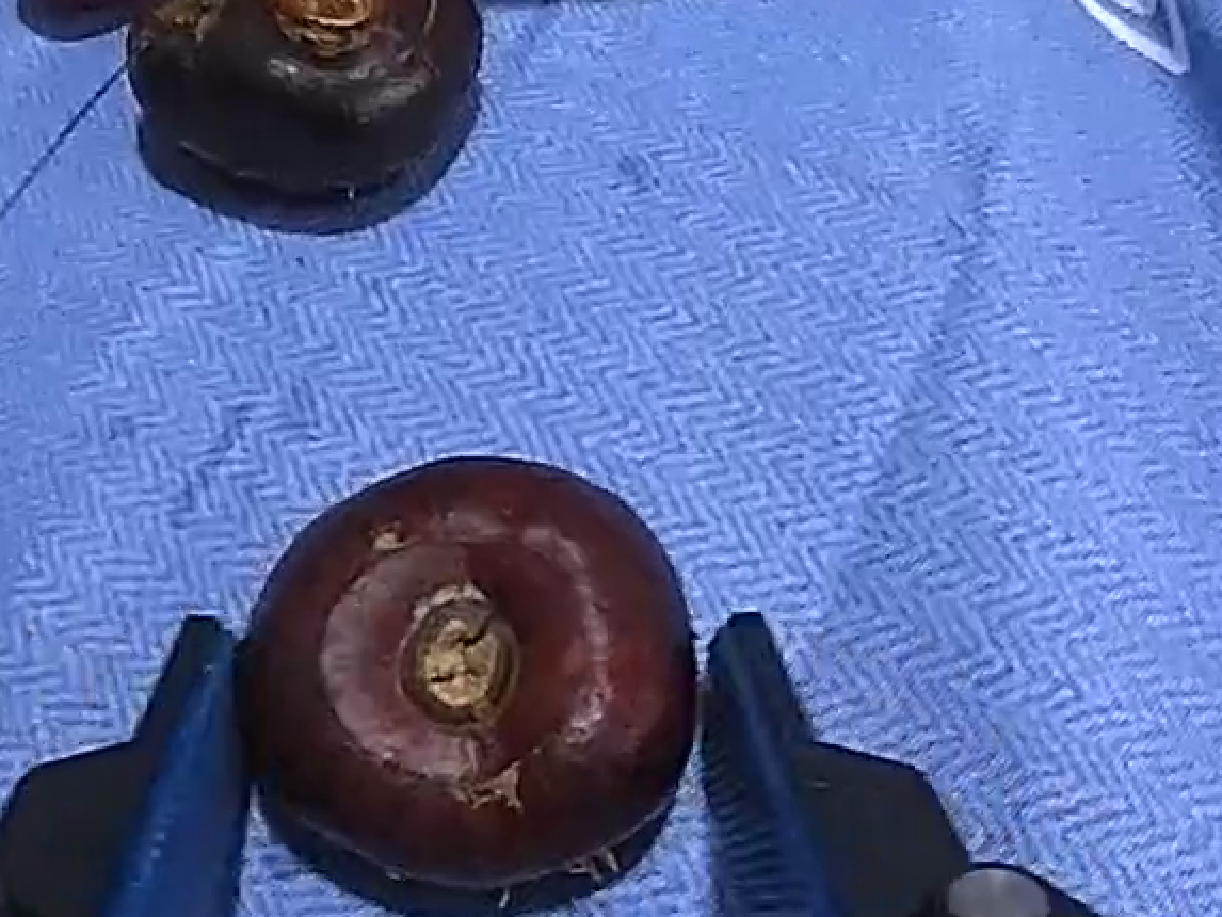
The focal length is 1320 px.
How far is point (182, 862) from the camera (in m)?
0.09
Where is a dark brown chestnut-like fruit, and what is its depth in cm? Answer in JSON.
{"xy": [465, 679], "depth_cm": 11.3}
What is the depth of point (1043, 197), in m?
0.17
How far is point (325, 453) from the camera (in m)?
0.15
